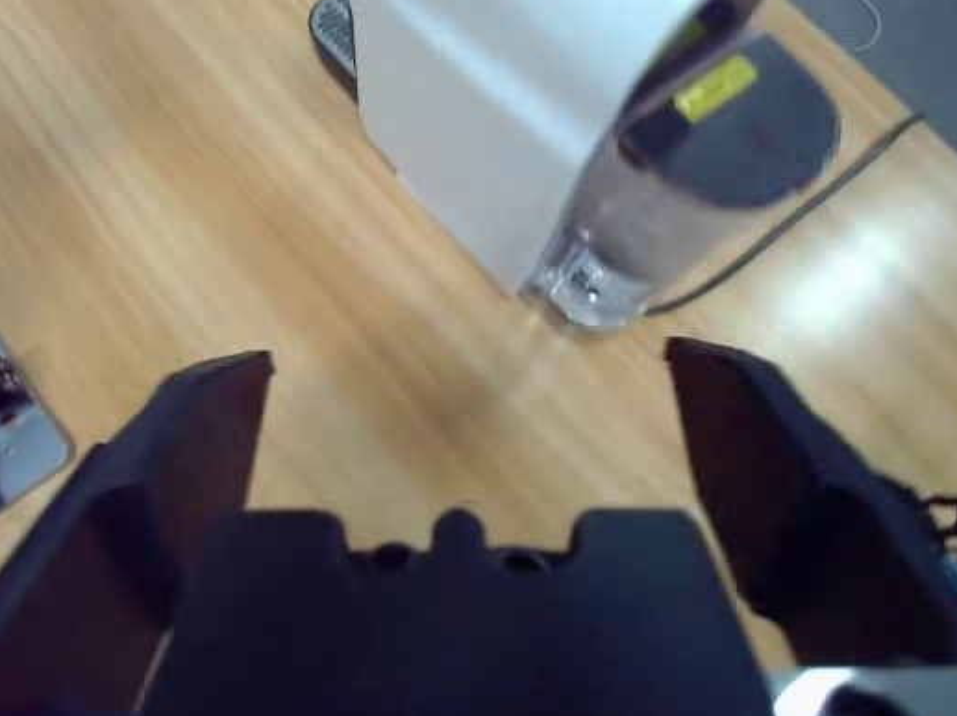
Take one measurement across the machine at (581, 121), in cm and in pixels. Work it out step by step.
Actual size: about 28.2 cm
Opposite edges: (361, 121), (837, 121)
Apparent size = 837 - 361 = 476 px
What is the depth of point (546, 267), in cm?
33.5
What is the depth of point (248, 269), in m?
0.363
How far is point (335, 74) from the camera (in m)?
0.411
